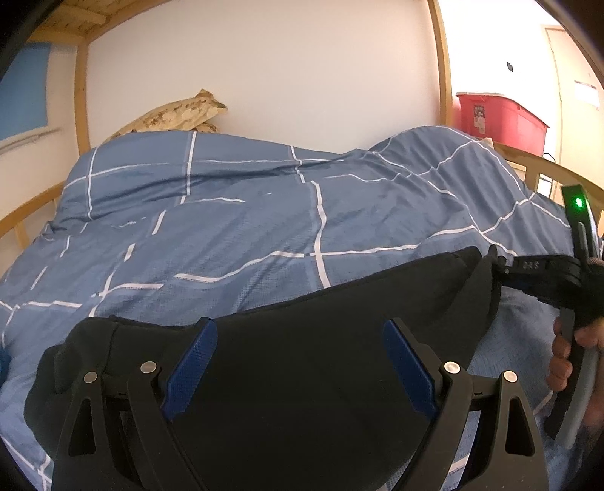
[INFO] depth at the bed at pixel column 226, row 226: 32.6 centimetres.
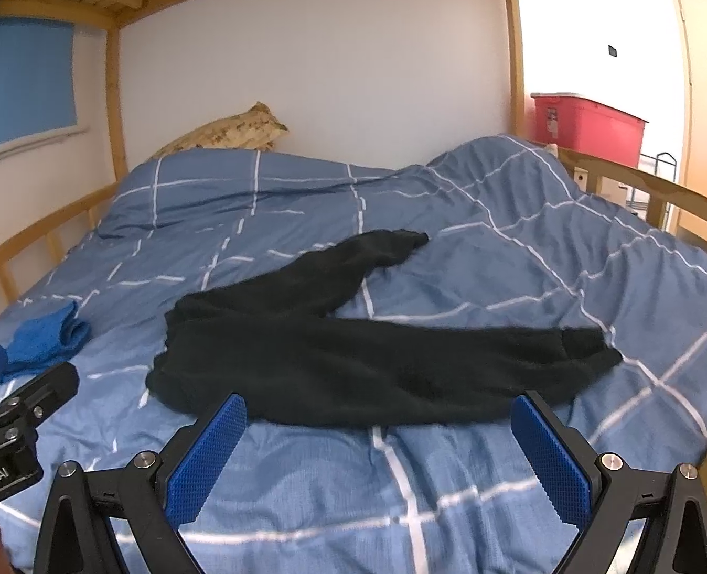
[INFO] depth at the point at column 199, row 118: 118.2 centimetres.
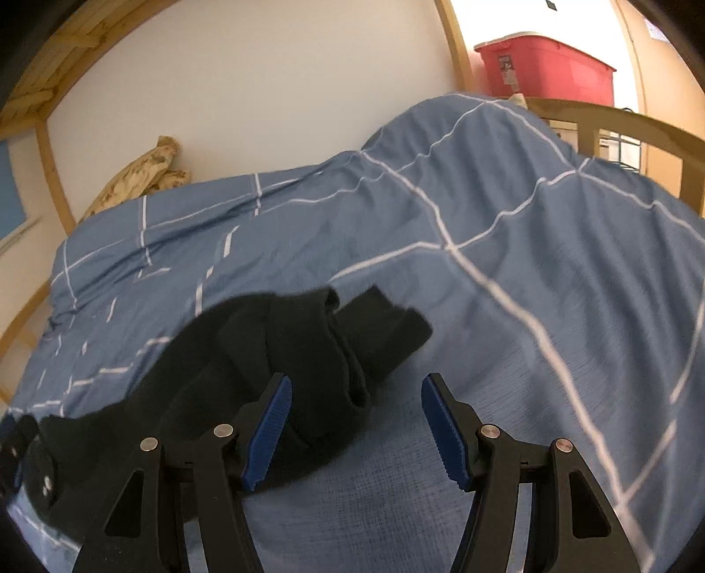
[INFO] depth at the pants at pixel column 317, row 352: 14.4 centimetres.
